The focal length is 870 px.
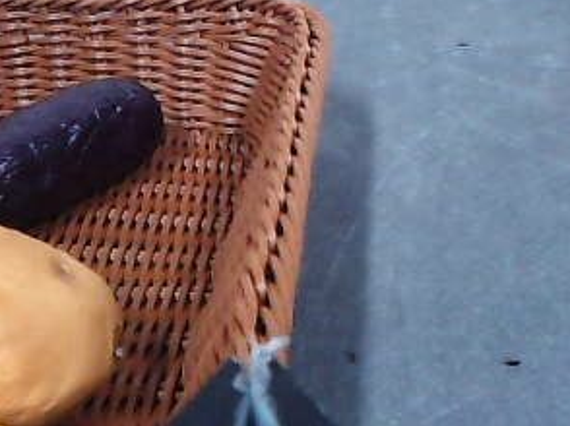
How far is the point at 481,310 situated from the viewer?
31.1cm

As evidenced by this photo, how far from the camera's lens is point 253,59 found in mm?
367

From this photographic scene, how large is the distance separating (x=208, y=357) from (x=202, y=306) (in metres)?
0.054

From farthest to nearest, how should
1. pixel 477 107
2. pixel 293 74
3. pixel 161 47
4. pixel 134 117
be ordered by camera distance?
pixel 477 107 > pixel 161 47 > pixel 134 117 > pixel 293 74

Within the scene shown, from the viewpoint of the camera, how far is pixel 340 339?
11.78 inches

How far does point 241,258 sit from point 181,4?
14.8 centimetres

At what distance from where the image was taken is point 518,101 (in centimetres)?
42.7

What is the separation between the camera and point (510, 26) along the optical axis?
493 mm

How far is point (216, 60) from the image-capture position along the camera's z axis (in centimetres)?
37.0

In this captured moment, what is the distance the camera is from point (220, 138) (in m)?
0.381

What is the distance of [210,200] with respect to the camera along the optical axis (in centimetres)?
34.7

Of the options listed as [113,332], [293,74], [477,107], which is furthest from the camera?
[477,107]

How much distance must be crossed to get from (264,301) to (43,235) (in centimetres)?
13.3

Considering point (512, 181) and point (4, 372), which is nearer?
point (4, 372)

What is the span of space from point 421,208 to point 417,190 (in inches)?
0.45

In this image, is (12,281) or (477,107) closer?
(12,281)

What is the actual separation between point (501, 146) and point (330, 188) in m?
0.084

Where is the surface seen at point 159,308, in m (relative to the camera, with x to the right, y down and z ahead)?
(-0.043, 0.033, 0.296)

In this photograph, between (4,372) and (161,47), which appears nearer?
(4,372)

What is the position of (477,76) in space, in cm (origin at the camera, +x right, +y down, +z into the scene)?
(9.8, -7.0, 44.8)

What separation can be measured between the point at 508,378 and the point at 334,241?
8.9cm

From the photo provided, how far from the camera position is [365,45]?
47.7 cm

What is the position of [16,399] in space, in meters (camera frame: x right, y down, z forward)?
(-0.067, 0.047, 0.218)
